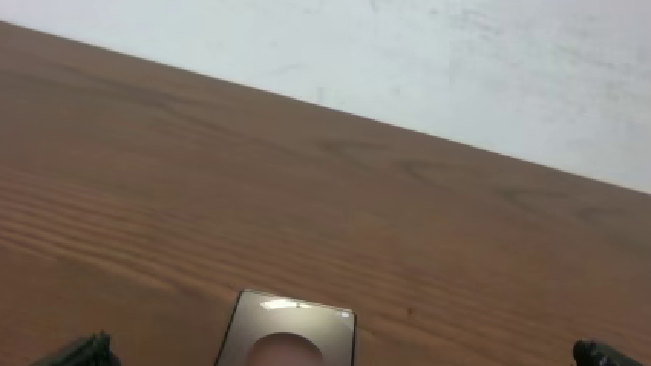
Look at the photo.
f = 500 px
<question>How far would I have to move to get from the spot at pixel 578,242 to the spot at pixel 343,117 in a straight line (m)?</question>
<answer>0.30</answer>
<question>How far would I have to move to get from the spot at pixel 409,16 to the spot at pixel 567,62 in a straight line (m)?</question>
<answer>0.19</answer>
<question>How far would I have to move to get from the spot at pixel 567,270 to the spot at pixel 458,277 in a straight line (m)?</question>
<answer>0.12</answer>
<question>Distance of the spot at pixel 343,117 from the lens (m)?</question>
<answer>0.60</answer>
